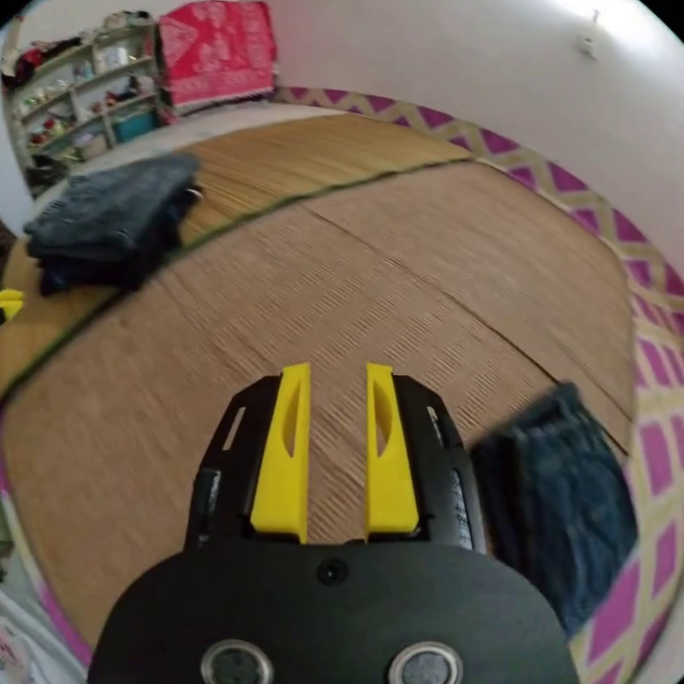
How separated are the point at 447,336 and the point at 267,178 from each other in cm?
67.7

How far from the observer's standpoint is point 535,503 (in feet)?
0.750

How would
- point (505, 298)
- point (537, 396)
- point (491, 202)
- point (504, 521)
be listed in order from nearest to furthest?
point (504, 521), point (537, 396), point (505, 298), point (491, 202)

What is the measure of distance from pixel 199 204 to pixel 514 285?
0.807m

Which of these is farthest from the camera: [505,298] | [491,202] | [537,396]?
[491,202]

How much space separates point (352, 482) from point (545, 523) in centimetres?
25.7

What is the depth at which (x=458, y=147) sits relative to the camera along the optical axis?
123.8 cm

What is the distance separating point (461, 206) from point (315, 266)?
57.3 cm

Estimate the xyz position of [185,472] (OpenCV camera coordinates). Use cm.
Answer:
(-18.9, 15.3, 25.5)

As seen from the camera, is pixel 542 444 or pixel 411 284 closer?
pixel 542 444

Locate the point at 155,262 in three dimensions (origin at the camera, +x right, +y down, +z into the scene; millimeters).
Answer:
(-359, -163, 424)

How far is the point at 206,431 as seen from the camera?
0.940 ft

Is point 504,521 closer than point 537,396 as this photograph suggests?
Yes

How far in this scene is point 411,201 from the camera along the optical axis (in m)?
0.684

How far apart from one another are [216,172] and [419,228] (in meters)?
0.675

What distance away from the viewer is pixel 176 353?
0.346m

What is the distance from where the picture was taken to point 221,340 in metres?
0.369

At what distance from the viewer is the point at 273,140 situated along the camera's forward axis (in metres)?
0.937

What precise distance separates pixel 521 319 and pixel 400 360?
310 millimetres

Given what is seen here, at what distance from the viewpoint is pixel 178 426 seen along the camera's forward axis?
0.285 m

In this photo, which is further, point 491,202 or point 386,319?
point 491,202

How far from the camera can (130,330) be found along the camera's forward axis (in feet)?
1.165

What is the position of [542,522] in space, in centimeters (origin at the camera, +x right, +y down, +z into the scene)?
(25.1, 21.4, 21.5)
